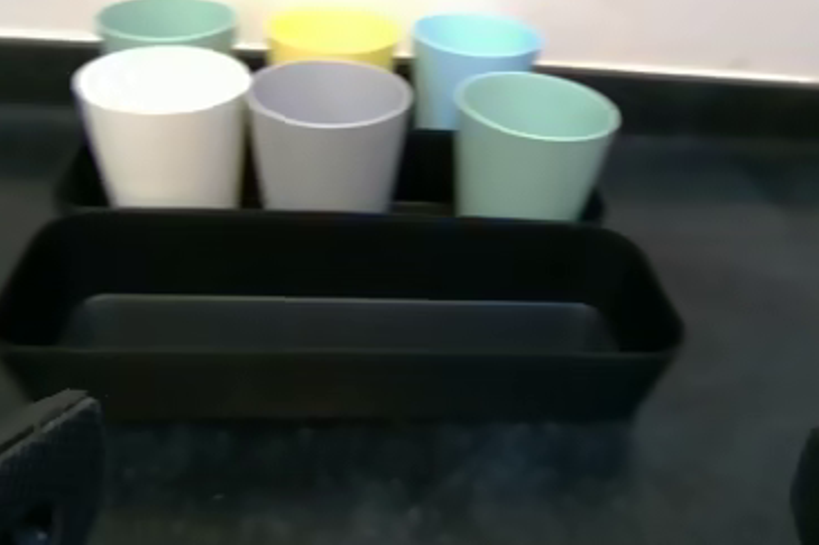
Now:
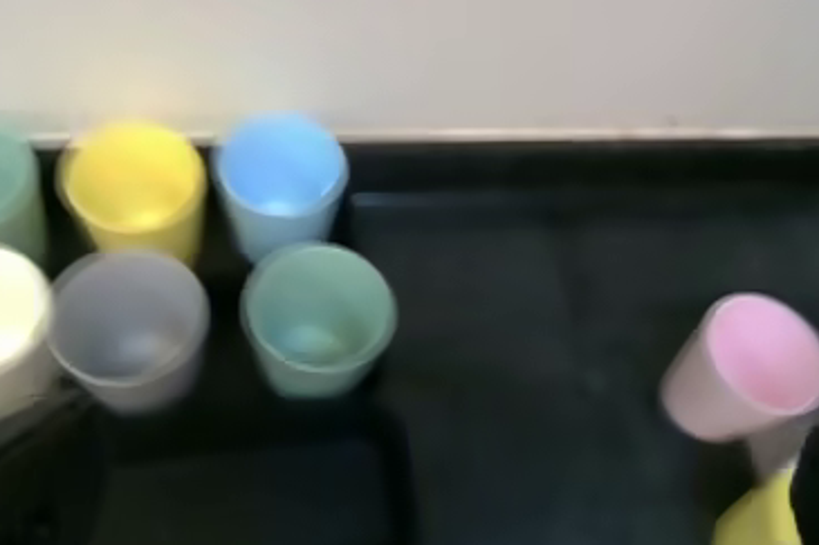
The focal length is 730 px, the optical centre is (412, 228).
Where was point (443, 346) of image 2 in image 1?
[656, 242]
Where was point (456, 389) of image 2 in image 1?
[682, 274]
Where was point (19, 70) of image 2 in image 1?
out of view
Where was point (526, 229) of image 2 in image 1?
[723, 175]
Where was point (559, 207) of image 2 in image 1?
[756, 158]
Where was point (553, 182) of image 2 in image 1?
[746, 126]
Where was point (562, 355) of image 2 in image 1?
[800, 262]
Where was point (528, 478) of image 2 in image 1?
[797, 353]
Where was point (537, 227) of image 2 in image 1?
[735, 175]
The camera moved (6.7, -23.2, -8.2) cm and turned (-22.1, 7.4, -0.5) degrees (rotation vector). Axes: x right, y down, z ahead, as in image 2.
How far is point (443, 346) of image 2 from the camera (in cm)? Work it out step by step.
Match in image 1: (656, 242)
Lens distortion: small
Without the rotation = (656, 242) rotated by (22.1, -7.4, 0.5) degrees = (568, -46)
Shift in y = -46 − 346 = -392 px
Pixels from centre = -46 − 228 = -274 px
Depth = (focal length × move down − pixels from centre × move ahead) / shift = (730 × (-23.2) − (-274) × (-8.2)) / (-392) = (-16936 − 2246.8) / (-392) = -19182.8 / (-392) = 48.9 cm
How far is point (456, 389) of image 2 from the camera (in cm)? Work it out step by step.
Match in image 1: (682, 274)
Lens distortion: small
Without the rotation = (682, 274) rotated by (22.1, -7.4, 0.5) degrees = (590, -11)
Shift in y = -11 − 389 = -400 px
Pixels from centre = -11 − 228 = -239 px
Depth = (focal length × move down − pixels from centre × move ahead) / shift = (730 × (-23.2) − (-239) × (-8.2)) / (-400) = (-16936 − 1959.8) / (-400) = -18895.8 / (-400) = 47.2 cm
